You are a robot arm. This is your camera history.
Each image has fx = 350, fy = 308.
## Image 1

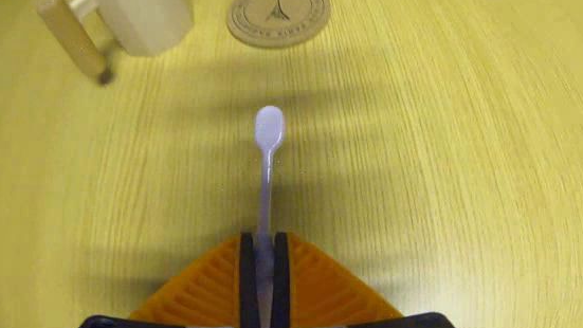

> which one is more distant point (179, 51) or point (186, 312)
Point (179, 51)
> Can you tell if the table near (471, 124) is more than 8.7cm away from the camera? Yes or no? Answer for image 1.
Yes
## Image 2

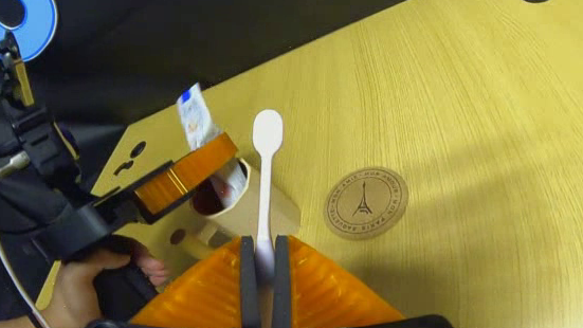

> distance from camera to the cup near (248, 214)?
31.3cm
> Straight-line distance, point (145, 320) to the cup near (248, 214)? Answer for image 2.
22.7cm
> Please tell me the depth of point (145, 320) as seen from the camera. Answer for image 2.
8.6cm
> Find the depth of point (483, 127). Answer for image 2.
30.7cm
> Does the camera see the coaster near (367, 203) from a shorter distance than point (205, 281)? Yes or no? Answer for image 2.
No
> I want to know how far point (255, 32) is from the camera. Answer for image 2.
55.4cm
